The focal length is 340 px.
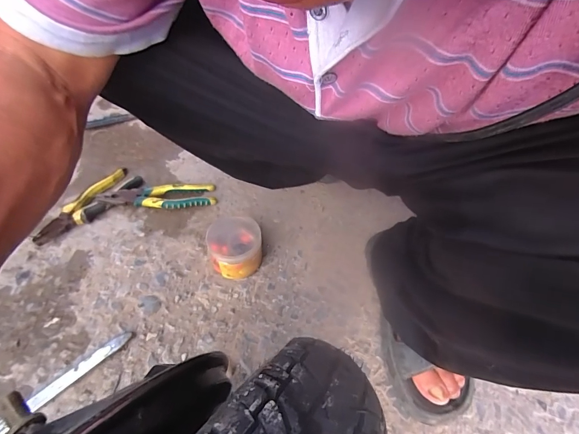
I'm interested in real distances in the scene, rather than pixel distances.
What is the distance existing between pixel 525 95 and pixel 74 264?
2.012ft

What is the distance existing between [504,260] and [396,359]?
245 millimetres

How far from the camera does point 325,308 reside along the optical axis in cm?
52.4

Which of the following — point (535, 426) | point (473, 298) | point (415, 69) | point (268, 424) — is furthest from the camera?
point (535, 426)

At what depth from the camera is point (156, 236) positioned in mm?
587

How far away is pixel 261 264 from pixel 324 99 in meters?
0.353

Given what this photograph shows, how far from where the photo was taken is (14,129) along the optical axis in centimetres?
23.9

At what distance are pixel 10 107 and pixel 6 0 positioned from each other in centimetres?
7.4

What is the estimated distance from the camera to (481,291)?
0.892ft

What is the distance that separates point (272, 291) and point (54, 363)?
0.307 m

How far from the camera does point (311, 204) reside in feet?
2.118

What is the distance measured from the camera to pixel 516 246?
0.693 feet

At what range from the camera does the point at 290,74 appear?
26.6 cm

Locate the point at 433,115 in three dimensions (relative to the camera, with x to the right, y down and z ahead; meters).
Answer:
(0.096, -0.068, 0.225)

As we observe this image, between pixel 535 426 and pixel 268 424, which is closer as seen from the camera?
pixel 268 424

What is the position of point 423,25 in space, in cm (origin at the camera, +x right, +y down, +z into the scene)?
(7.7, -10.9, 19.2)

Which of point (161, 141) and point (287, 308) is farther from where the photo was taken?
point (161, 141)

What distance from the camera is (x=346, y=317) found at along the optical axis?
51.9 centimetres

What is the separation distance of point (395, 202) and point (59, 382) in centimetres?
60.5

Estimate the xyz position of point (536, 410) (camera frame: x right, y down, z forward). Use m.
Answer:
(0.332, 0.260, 0.450)

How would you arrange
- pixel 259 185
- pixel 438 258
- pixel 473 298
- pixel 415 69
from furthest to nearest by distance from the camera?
1. pixel 259 185
2. pixel 438 258
3. pixel 473 298
4. pixel 415 69

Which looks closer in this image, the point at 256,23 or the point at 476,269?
the point at 256,23

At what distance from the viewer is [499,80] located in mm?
170
